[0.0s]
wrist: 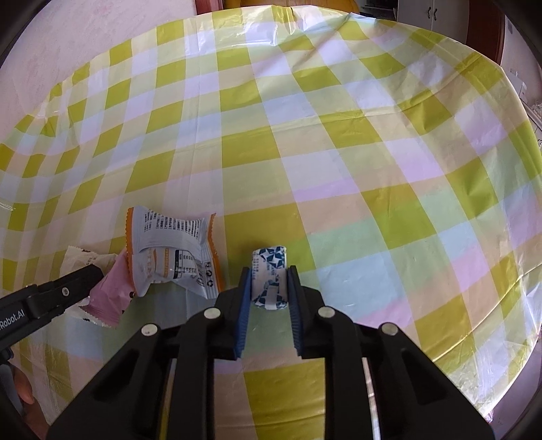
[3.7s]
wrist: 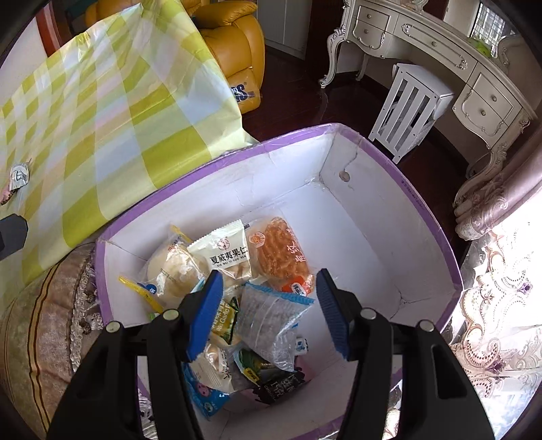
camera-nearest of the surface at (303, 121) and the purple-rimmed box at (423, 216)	purple-rimmed box at (423, 216)
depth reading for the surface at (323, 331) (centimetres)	22.9
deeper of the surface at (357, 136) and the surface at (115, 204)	surface at (357, 136)
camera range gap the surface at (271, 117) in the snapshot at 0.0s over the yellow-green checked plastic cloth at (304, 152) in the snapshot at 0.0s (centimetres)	3.3
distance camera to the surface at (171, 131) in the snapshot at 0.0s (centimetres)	23.6
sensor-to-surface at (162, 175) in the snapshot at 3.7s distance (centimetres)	16.1
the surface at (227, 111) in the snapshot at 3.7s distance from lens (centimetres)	18.0
